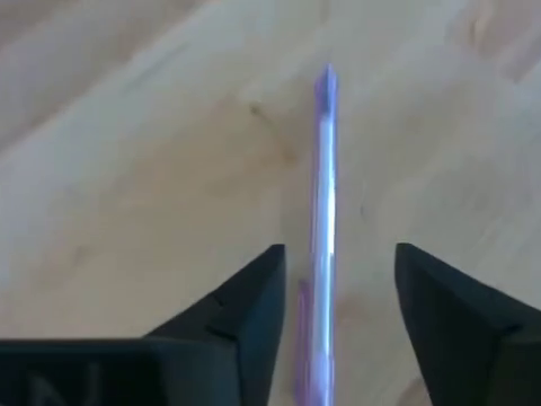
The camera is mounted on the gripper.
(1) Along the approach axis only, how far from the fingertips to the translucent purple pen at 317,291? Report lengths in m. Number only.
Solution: 0.021
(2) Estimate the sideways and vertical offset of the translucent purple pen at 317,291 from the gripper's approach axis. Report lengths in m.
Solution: 0.009 to the left and 0.024 down
